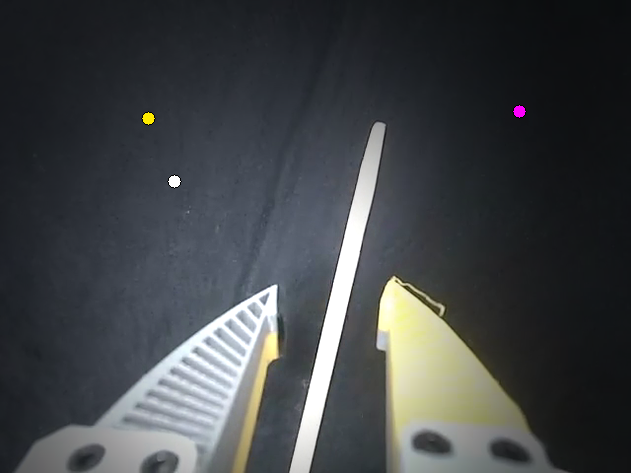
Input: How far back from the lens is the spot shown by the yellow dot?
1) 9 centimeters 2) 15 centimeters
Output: 2
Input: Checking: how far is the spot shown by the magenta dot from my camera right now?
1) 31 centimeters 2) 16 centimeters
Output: 2
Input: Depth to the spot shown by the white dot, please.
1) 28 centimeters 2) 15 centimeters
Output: 2
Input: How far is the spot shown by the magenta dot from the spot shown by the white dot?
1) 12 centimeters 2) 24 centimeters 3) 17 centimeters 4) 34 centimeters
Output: 1
